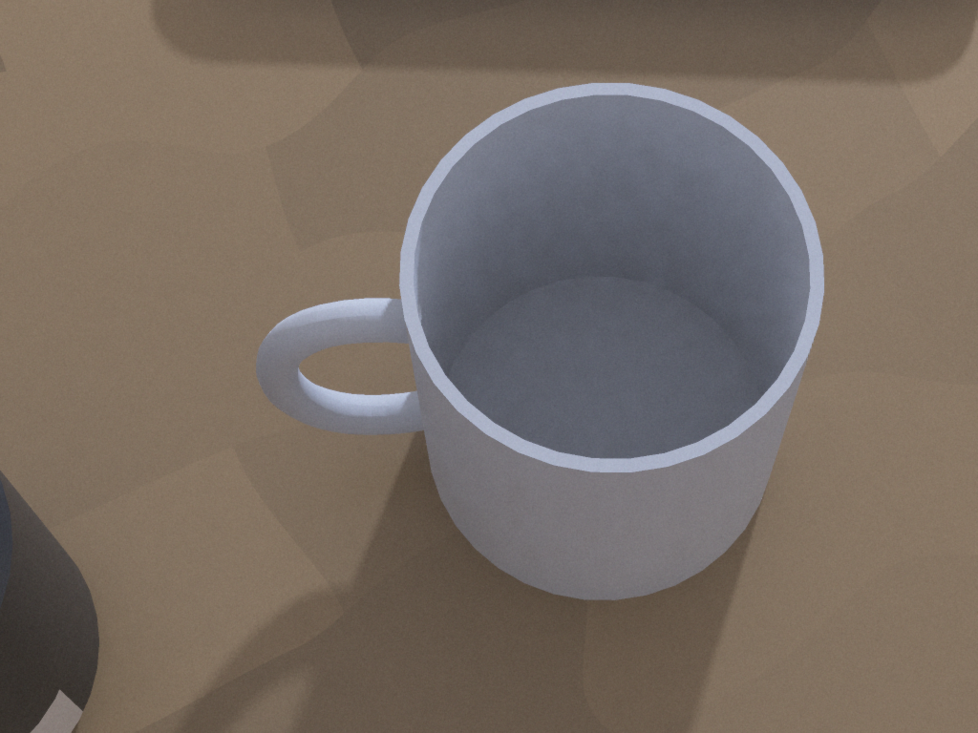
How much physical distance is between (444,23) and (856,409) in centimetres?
15.9

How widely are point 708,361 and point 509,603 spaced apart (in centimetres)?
8.2

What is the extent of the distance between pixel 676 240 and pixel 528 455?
111 millimetres

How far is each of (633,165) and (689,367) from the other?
0.07 metres

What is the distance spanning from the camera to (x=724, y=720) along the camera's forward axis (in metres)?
0.52

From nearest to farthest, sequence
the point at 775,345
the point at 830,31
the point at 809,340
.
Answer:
the point at 809,340 < the point at 775,345 < the point at 830,31

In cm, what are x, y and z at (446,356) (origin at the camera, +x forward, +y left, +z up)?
(53.3, 1.1, 0.3)

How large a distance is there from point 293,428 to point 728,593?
120 millimetres

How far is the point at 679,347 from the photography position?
0.55 metres

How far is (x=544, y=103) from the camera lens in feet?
1.50

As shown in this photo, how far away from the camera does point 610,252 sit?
1.766ft

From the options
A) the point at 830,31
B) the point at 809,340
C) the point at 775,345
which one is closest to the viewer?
the point at 809,340

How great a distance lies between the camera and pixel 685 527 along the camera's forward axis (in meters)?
0.48

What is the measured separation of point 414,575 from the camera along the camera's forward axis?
530 mm

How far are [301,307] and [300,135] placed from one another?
0.05m

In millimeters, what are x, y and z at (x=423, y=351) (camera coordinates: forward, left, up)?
(438, 14, 3)

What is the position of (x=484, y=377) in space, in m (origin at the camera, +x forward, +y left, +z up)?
(0.544, 0.001, -0.003)

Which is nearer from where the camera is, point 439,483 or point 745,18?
point 439,483

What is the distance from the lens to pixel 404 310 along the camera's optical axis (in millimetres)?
442

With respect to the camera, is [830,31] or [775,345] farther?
[830,31]

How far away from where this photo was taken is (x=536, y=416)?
1.772 feet

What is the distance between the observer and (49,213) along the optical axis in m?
0.57
